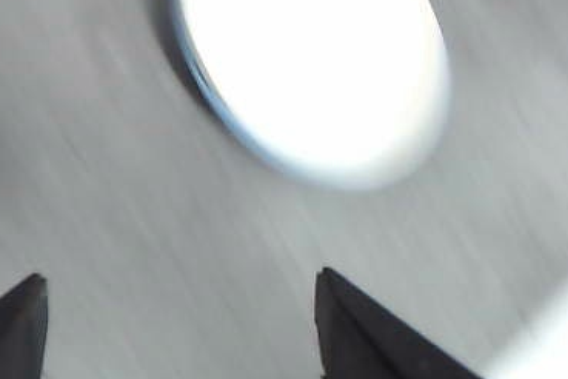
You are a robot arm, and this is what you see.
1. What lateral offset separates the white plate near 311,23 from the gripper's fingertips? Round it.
9 cm to the right.
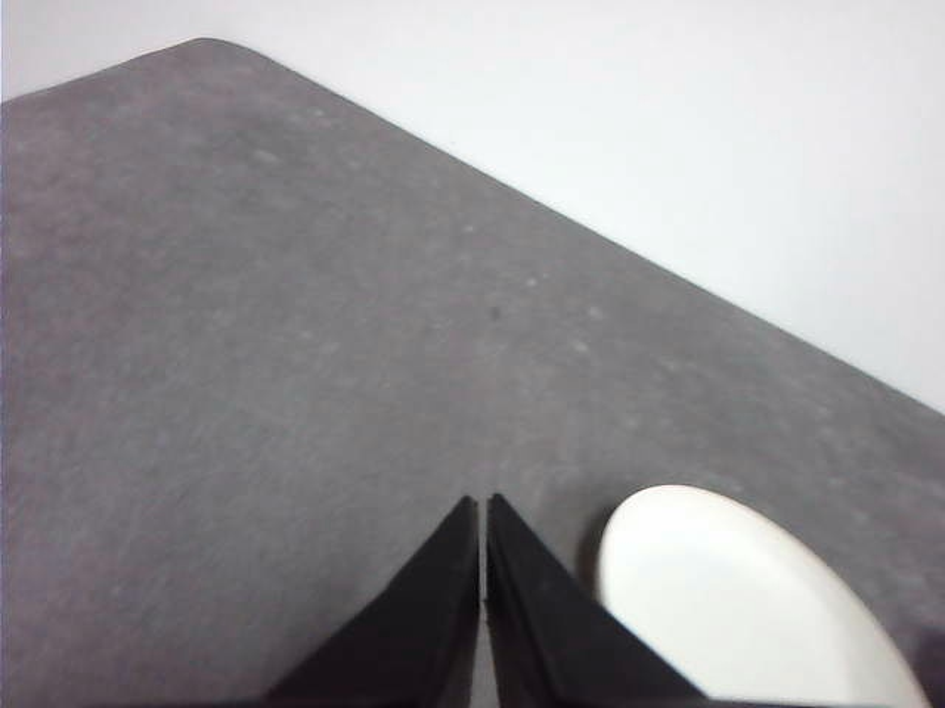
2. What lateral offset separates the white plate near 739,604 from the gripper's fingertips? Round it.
14 cm to the right.
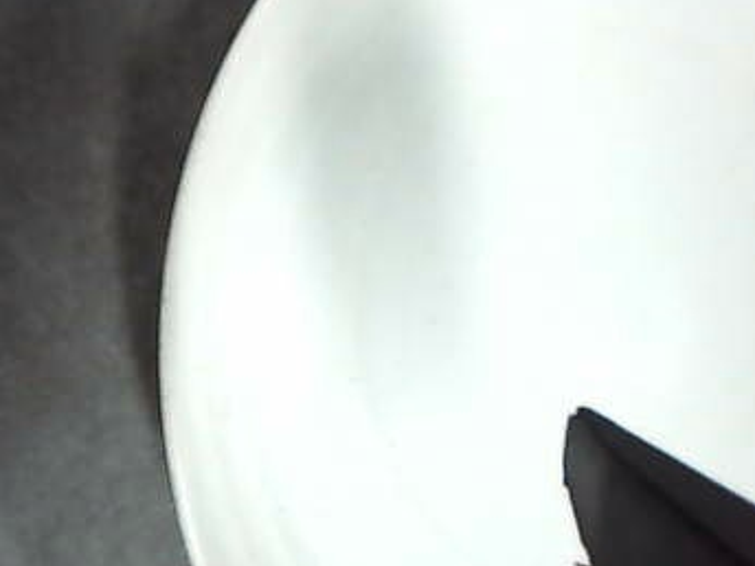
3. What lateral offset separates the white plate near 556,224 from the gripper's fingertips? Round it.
6 cm to the right.
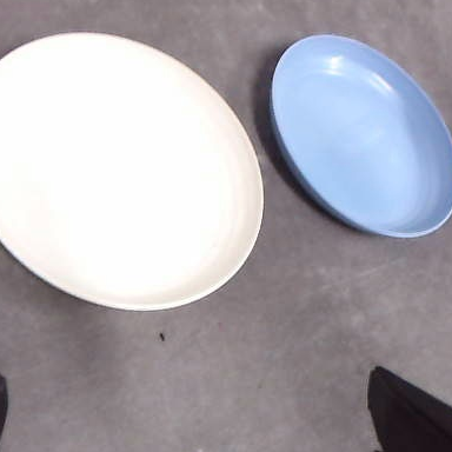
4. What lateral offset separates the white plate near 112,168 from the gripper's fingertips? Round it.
6 cm to the left.
